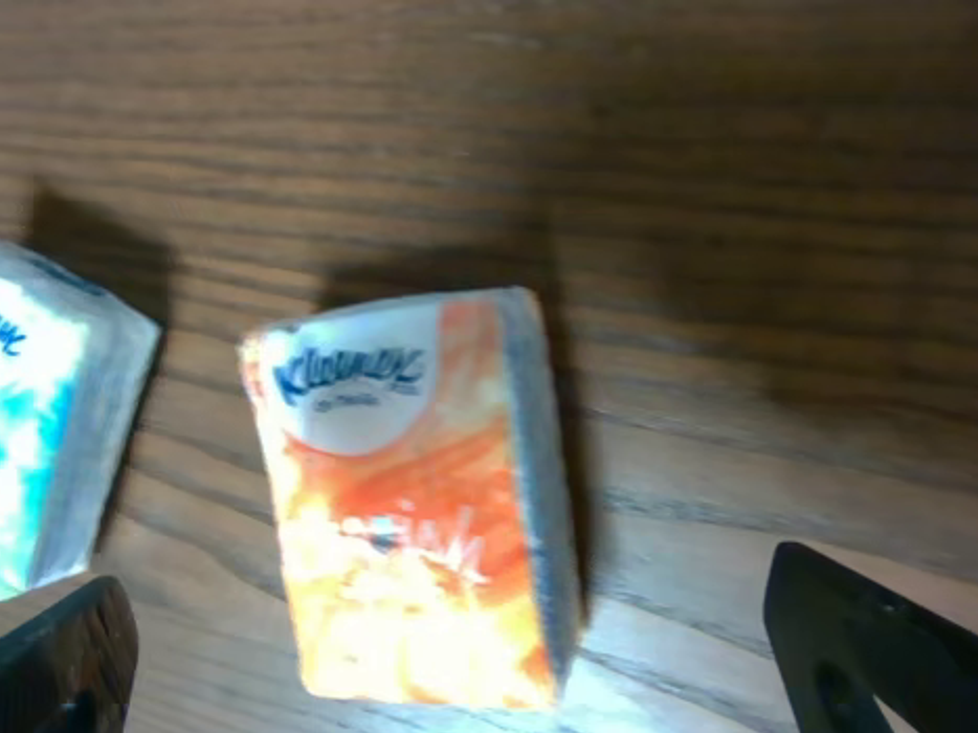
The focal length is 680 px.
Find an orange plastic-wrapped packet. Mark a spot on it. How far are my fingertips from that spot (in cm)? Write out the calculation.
Where the fingertips would meet: pixel (427, 623), depth ≈ 9.5 cm
Orange plastic-wrapped packet: pixel (401, 386), depth ≈ 11.6 cm
Forward = object depth - fingertip depth = 11.6 - 9.5 = 2.1 cm
Right of the fingertips ≈ -0.5 cm
Down from the fingertips ≈ -3.3 cm
Distance = sqrt(forward^2 + right^2 + down^2) = sqrt(2.1^2 + (-0.5)^2 + (-3.3)^2) = 3.9 cm
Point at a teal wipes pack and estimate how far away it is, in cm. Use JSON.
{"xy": [28, 348], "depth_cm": 14.6}
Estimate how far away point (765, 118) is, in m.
0.119
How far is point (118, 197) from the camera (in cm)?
17.0
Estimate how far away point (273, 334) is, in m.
0.127
